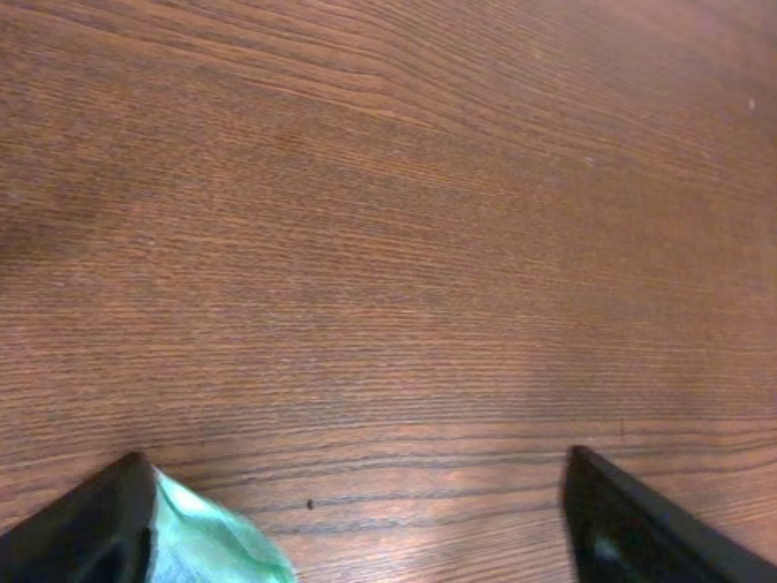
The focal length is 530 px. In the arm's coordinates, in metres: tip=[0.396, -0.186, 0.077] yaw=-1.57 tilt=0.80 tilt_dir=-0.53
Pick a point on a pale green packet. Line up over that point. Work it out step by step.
Pale green packet: pixel (209, 548)
Going straight down, the gripper lands at: (232, 445)
Gap right in the picture: about -0.010 m
Gap up in the picture: about -0.026 m
Picture right, in the arm's axes = (cos(yaw), sin(yaw)) = (cos(-1.57), sin(-1.57)) = (0.001, -1.000)
Picture up, in the arm's axes = (-sin(yaw), cos(yaw)) = (1.000, 0.001)
Move = gap right * picture right + gap up * picture up = -0.010 * (0.001, -1.000) + (-0.026) * (1.000, 0.001) = (-0.026, 0.010) m
New position = tip + move = (0.396, -0.186) + (-0.026, 0.010) = (0.370, -0.176) m
Distance to move = sqrt((-0.026)^2 + 0.010^2) = 0.028 m
Lined up before the move (within 0.02 m)? 0.028 >= 0.02, so no
